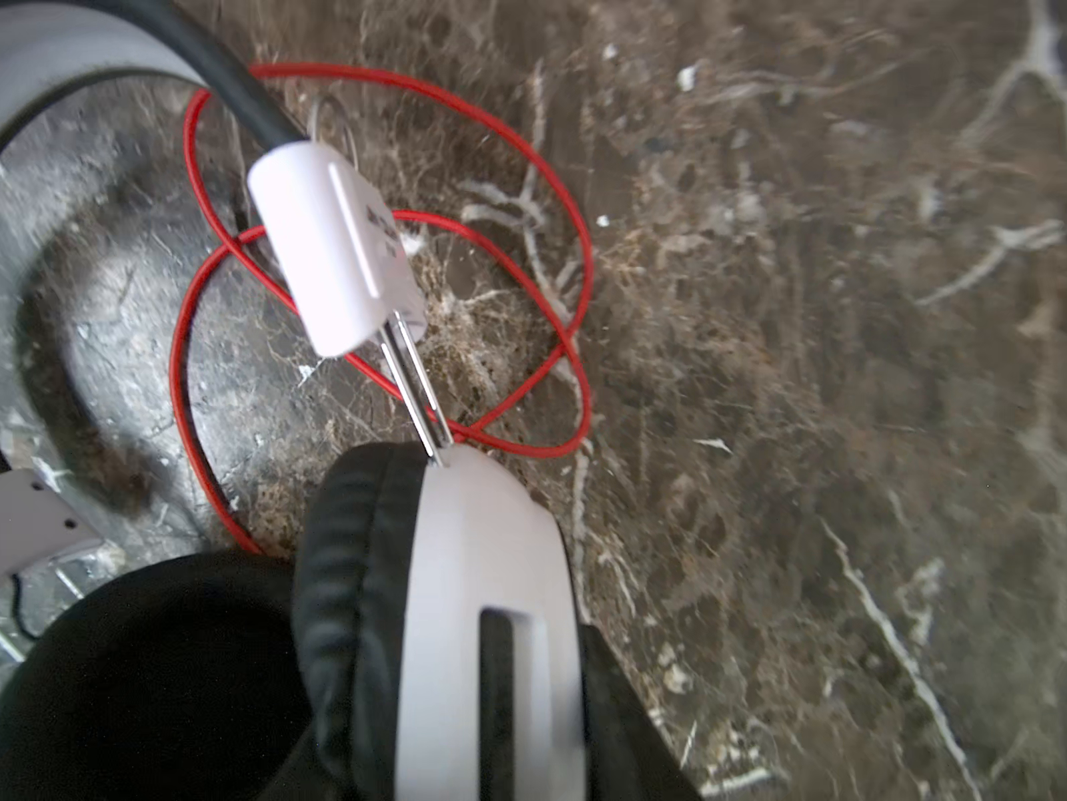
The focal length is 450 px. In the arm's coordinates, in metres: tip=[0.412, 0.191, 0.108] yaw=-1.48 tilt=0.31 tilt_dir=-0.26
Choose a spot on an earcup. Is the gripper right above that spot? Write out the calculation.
Earcup: at (359, 526)
Going straight down, the gripper lands at: (450, 483)
Gap right in the image ~ -0.021 m
Gap up in the image ~ 0.032 m (as if seen from straight overhead; perspective puts the point's pixel below the landing spot)
Image right, in the arm's axes = (cos(yaw), sin(yaw)) = (cos(-1.48), sin(-1.48)) = (0.091, -0.996)
Image up, in the arm's axes = (-sin(yaw), cos(yaw)) = (0.996, 0.091)
Move = gap right * image right + gap up * image up = -0.021 * (0.091, -0.996) + 0.032 * (0.996, 0.091) = (0.030, 0.024) m
Target = tip + move = (0.412, 0.191) + (0.030, 0.024) = (0.442, 0.215) m
Distance to move = sqrt(0.030**2 + 0.024**2) = 0.038 m
Lined up (within 0.02 m)? 0.038 >= 0.02, so no
